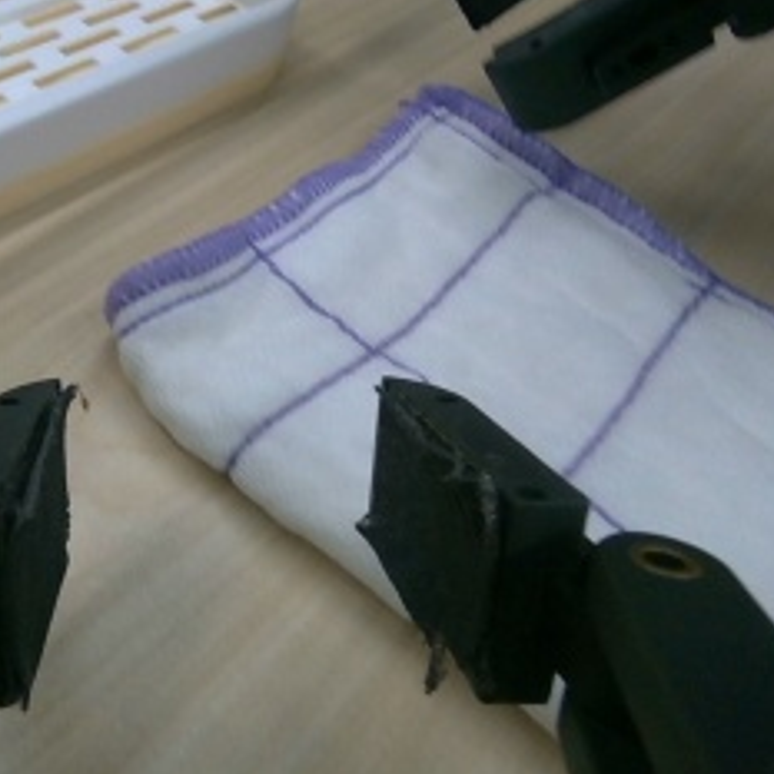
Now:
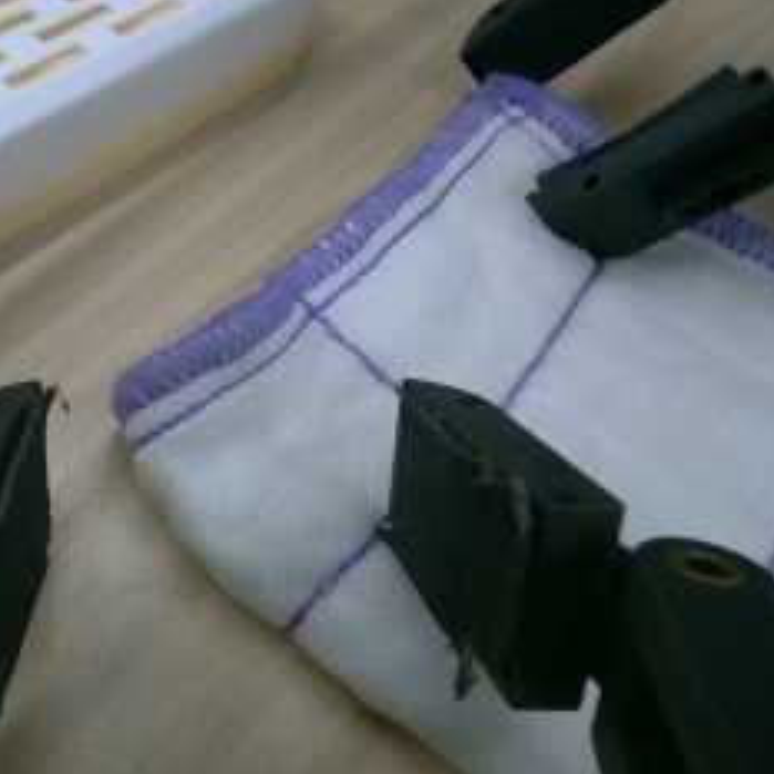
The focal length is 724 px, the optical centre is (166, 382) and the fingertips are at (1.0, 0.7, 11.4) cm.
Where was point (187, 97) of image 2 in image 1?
[177, 101]
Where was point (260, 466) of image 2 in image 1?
[214, 359]
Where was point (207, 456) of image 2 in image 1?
[173, 346]
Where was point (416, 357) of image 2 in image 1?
[339, 290]
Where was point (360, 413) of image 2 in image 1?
[292, 328]
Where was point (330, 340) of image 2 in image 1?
[272, 275]
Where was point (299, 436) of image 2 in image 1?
[245, 340]
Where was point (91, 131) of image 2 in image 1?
[99, 120]
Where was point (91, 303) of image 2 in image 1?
[93, 250]
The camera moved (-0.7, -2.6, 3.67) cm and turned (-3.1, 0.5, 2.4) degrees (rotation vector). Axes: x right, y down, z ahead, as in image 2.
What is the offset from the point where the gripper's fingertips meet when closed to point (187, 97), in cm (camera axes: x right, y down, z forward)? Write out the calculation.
Match in image 1: (177, 101)
Lens distortion: small
Corrected for the turn = (177, 101) rotated by (3.1, -0.5, -2.4) degrees = (158, 55)
Parallax in y = 55 - 97 = -42 px
Pixels from centre = 55 - 382 = -327 px
Depth = (focal length * move down - pixels from centre * move ahead) / parallax = (724 * (-2.6) - (-327) * 3.67) / (-42) = (-1882.4 - (-1200.09)) / (-42) = -682.31 / (-42) = 16.2 cm
Right of the camera = (x - centre x) * depth / focal length = (187 - 166) * 16.2 / 724 = 0.5 cm
Down from the camera = (y - centre y) * depth / focal length = (97 - 382) * 16.2 / 724 = -6.4 cm
From the fingertips = (right, down, depth) - fingertips = (0.5, -6.4, 16.2) - (1.0, 0.7, 11.4) = (-0.5, -7.1, 4.8) cm
Is that point where the fingertips would close? no
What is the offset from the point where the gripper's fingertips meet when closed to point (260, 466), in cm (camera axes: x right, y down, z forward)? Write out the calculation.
Match in image 1: (214, 359)
Lens distortion: small
Corrected for the turn = (214, 359) rotated by (3.1, -0.5, -2.4) degrees = (206, 318)
Parallax in y = 318 - 466 = -148 px
Pixels from centre = 318 - 382 = -64 px
Depth = (focal length * move down - pixels from centre * move ahead) / parallax = (724 * (-2.6) - (-64) * 3.67) / (-148) = (-1882.4 - (-234.88)) / (-148) = -1647.52 / (-148) = 11.1 cm
Right of the camera = (x - centre x) * depth / focal length = (260 - 166) * 11.1 / 724 = 1.4 cm
Down from the camera = (y - centre y) * depth / focal length = (466 - 382) * 11.1 / 724 = 1.3 cm
From the fingertips = (right, down, depth) - fingertips = (1.4, 1.3, 11.1) - (1.0, 0.7, 11.4) = (0.4, 0.6, -0.3) cm
Is that point where the fingertips would close? yes
